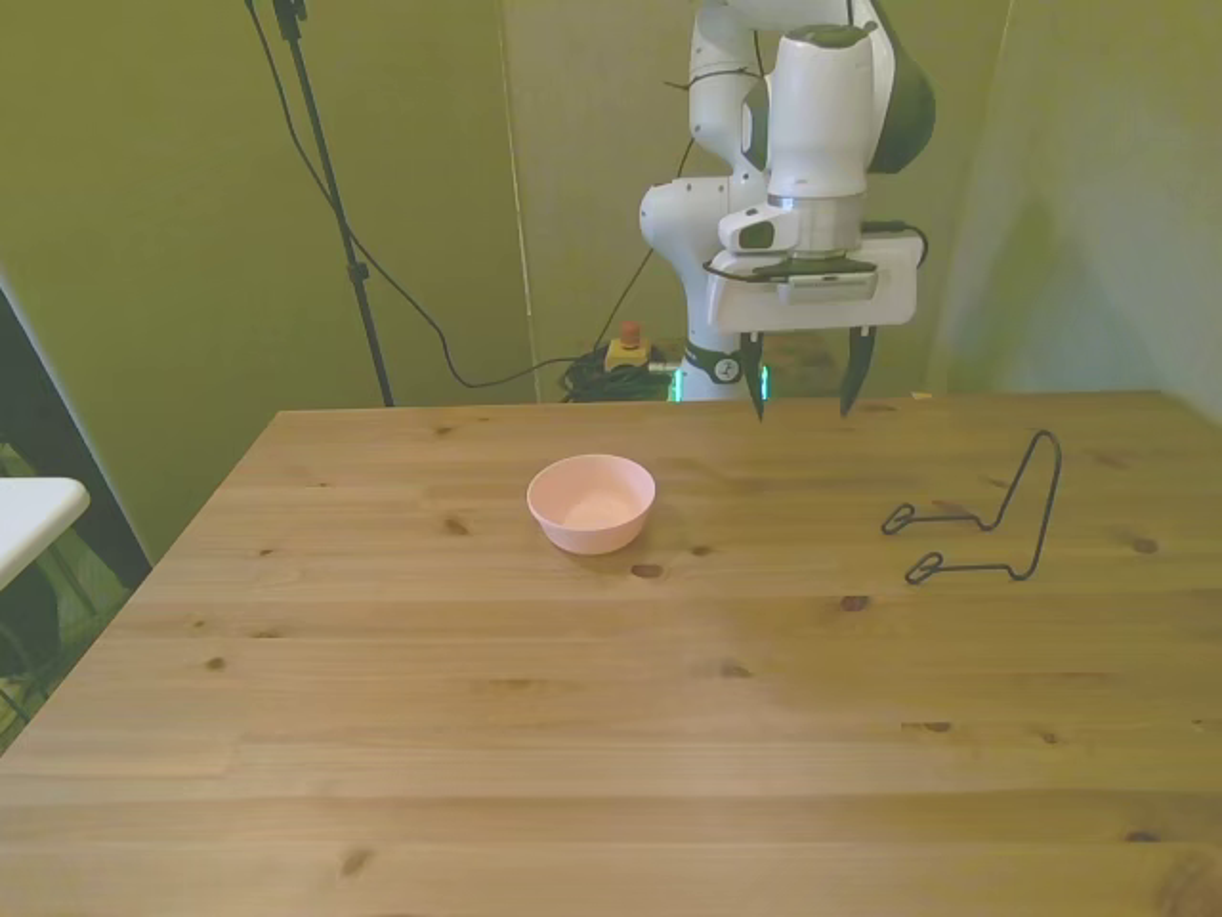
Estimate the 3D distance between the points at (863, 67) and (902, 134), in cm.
11.6
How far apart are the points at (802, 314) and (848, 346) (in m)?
0.064
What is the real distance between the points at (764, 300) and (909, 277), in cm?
13.2
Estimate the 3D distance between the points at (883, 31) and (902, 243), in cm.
22.7
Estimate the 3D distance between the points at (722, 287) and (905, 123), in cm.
22.4
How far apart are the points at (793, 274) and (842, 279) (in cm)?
4.6
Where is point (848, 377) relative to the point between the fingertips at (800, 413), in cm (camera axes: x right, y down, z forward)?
3.9, -3.4, -3.0
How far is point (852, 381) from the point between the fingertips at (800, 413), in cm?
6.0
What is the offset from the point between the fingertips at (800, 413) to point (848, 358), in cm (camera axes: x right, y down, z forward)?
3.7, -5.2, -3.6
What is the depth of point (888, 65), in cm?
70.4
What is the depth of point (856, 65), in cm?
59.8
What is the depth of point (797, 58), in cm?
60.7
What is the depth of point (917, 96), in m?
0.684
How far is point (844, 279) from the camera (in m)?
0.695
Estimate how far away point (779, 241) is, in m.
0.661
